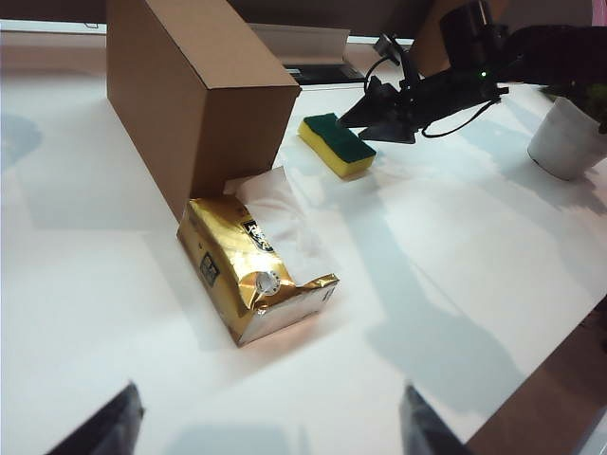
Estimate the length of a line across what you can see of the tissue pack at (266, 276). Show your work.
Physical size ~ 14.0 cm
Edges: (224, 196), (292, 324)
Size in pixels = sqrt((292 - 224)**2 + (324 - 196)**2) = 145 px
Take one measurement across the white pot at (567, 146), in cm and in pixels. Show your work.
Physical size ~ 13.0 cm
Edges: (548, 171), (589, 117)
Size in pixels = sqrt((589 - 548)**2 + (171 - 117)**2) = 68 px
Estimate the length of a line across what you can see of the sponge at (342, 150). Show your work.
Physical size ~ 11.1 cm
Edges: (309, 117), (362, 170)
Size in pixels = sqrt((362 - 309)**2 + (170 - 117)**2) = 75 px
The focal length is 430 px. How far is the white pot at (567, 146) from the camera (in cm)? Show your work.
Distance from the camera = focal length * physical size / size in pixels = 430 * 13.0 / 68 = 82.2 cm
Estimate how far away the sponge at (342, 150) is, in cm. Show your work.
Distance from the camera = focal length * physical size / size in pixels = 430 * 11.1 / 75 = 63.6 cm
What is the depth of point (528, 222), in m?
0.723
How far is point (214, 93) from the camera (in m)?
0.337
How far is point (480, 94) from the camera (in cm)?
51.9
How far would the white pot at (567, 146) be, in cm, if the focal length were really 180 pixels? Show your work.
Distance from the camera = focal length * physical size / size in pixels = 180 * 13.0 / 68 = 34.4 cm
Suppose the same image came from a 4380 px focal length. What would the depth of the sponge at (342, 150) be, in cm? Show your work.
Distance from the camera = focal length * physical size / size in pixels = 4380 * 11.1 / 75 = 648.2 cm
